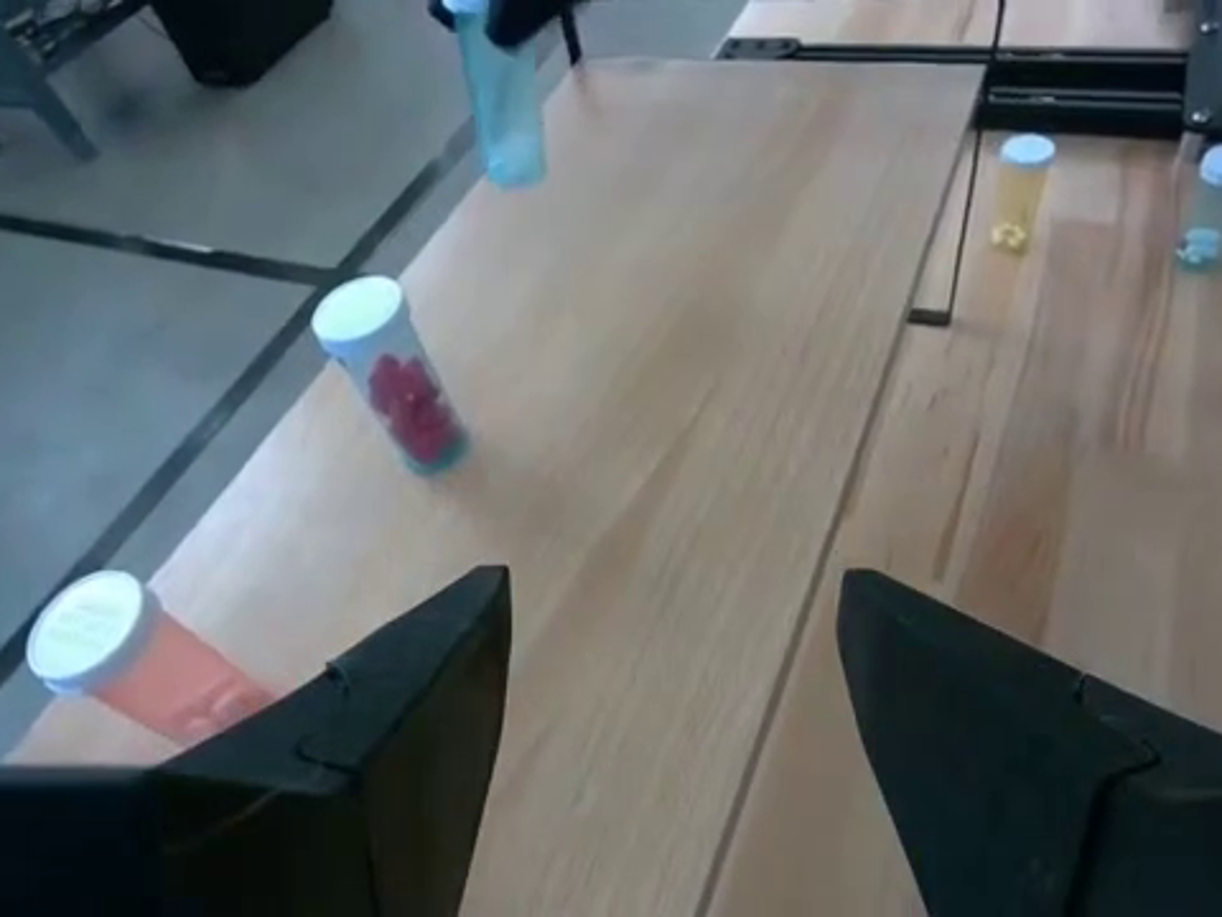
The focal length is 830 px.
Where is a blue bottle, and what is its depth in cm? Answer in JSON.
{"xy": [500, 67], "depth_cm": 25.1}
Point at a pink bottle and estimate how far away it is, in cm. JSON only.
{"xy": [115, 650], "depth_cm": 17.2}
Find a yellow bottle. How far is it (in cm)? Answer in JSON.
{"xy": [1027, 151], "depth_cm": 44.2}
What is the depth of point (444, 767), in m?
0.075
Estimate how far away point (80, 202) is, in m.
2.592
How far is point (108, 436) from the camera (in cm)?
184.7
